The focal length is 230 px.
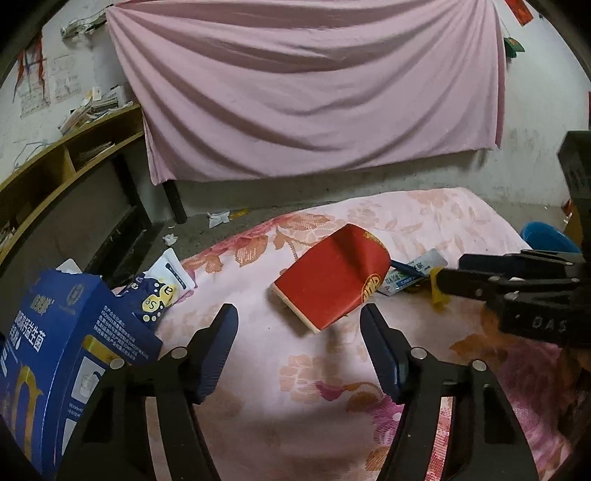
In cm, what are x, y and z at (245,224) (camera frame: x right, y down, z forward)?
(-24.9, -12.2, 108.4)

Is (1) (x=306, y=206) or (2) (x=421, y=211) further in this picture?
(1) (x=306, y=206)

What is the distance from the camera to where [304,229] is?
0.726 feet

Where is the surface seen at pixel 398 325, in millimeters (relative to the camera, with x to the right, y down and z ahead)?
(69, 51, 137)

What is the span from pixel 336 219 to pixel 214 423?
8.02 inches

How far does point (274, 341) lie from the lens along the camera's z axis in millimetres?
133

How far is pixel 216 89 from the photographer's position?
0.680 metres

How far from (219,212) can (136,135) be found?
619mm

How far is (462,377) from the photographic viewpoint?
0.169ft

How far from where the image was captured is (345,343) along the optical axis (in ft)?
0.426

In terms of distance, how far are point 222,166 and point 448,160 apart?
114.5 centimetres

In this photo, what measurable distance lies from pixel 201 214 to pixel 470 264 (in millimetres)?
1257

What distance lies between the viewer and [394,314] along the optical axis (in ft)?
0.476

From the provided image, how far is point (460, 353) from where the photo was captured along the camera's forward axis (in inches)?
4.22

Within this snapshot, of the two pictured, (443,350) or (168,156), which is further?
(168,156)

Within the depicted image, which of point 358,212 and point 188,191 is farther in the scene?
point 188,191

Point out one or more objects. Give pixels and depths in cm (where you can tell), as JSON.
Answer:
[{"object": "bare concrete floor", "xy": [260, 215], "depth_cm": 112.8}, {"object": "scuffed white plaster wall", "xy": [539, 110]}, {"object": "big pink sheet", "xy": [307, 84], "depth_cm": 72.3}, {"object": "pink floral quilt", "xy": [425, 222], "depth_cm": 21.8}]

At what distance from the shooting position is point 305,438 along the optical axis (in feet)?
0.276
